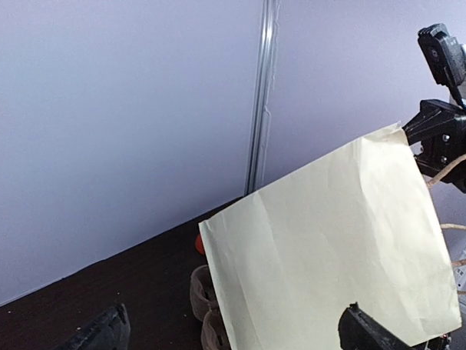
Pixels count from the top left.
Tell me whether the jaws would still fall short of the paper bag located at (342, 232) once pushed 6.5 centimetres along their axis.
yep
Should the end effector go left or right so it's aligned with the paper bag located at (342, 232)?
right
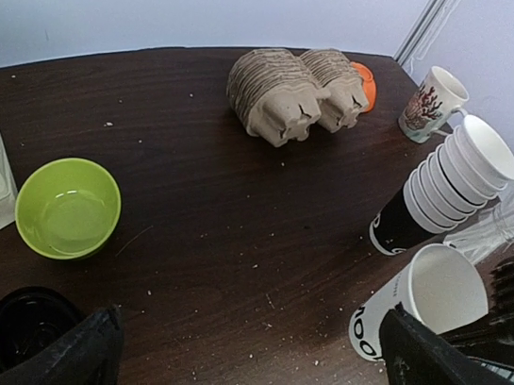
Tell me whether the jaws would still fall short of the black lid located at (33, 316) once pushed 11 centimetres along their axis.
nope
Should the end effector go left or right so it's aligned with the black lid located at (33, 316)?
left
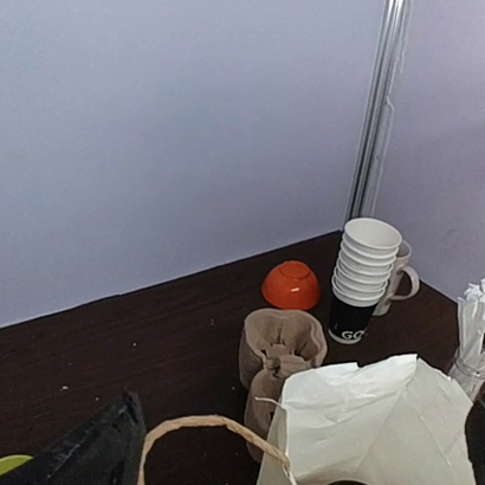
Tell me whether the jaws would still fall short of the paper bag located at (380, 425) once pushed 8.2 centimetres along their axis.
yep
Should the end effector go left or right so it's aligned with the paper bag located at (380, 425)?
right
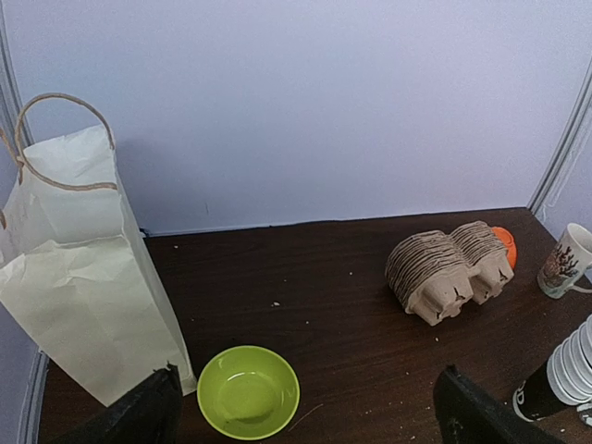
Tell me whether the jaws would still fall short of the bag located at (80, 287) once pushed 9.8 centimetres along their axis.
nope
Should the end effector go left or right so it's aligned with the bag located at (80, 287)?
left
